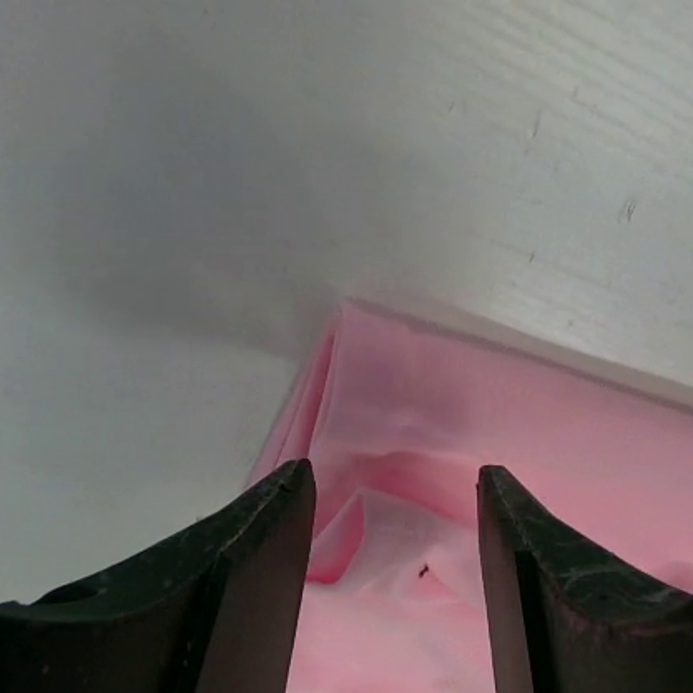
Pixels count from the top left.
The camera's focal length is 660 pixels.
Input: Please report the distance between the lens and the pink cloth located at (x=401, y=407). I need it in m. Answer in JSON.
Output: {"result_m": 0.164}
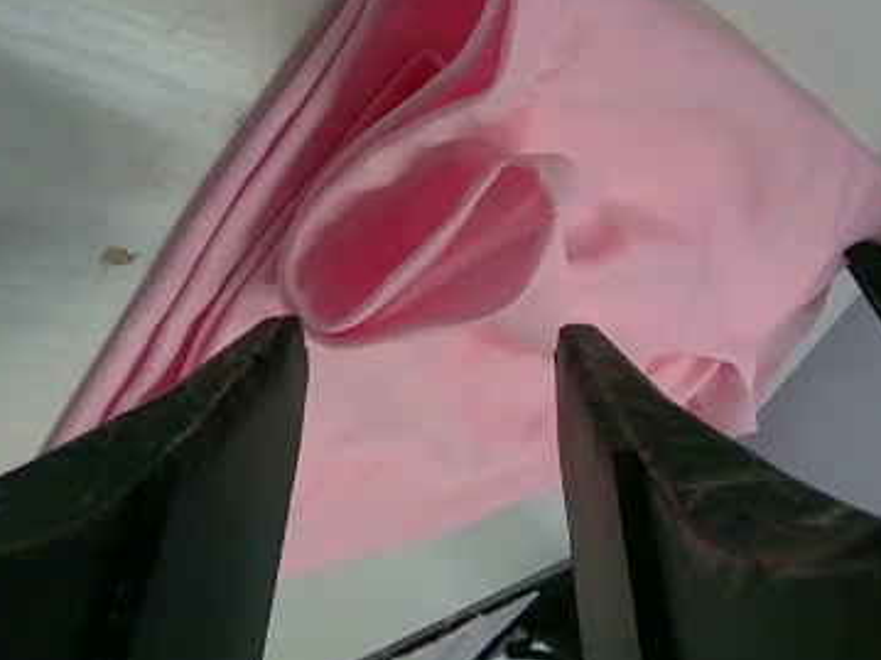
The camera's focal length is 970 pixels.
Input: Please report the distance between the lens and the pink cloth located at (x=663, y=177). I need it in m. Answer in JSON.
Output: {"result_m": 0.294}
